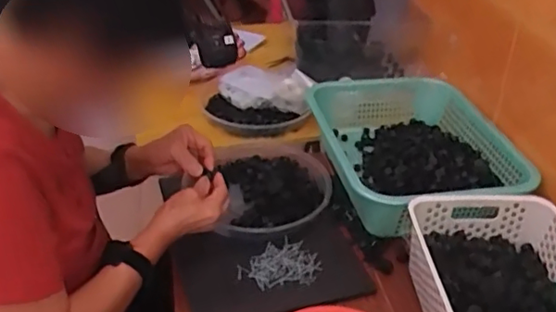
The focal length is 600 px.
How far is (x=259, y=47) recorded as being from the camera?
60.47 inches

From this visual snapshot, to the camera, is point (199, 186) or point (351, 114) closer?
point (199, 186)

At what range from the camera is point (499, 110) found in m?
1.084

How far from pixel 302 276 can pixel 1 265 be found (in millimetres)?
382

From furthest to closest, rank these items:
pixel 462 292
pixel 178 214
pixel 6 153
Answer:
pixel 178 214, pixel 462 292, pixel 6 153

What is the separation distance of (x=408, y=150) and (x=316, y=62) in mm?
347

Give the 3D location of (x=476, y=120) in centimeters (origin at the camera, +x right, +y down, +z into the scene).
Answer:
(35.9, -6.3, 107.4)

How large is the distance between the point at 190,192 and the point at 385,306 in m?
0.309

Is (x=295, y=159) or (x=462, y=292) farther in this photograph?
(x=295, y=159)

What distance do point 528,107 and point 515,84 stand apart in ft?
0.206

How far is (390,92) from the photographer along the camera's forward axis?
3.960 ft

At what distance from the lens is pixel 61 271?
709mm

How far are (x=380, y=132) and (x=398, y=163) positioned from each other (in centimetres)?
15.1

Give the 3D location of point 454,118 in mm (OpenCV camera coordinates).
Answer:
(334, -71, 1124)

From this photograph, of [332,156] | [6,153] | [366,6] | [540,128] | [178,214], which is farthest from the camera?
[366,6]

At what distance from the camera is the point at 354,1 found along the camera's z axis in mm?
1419

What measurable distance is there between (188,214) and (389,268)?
0.303 metres

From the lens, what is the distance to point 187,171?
3.026 feet

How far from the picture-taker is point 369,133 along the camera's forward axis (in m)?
1.181

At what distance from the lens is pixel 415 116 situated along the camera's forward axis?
3.980 feet

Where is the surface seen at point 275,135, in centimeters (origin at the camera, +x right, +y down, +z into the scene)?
(-0.4, -3.9, 116.5)

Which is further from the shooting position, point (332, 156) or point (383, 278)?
point (332, 156)

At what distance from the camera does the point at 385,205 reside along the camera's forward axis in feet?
2.839
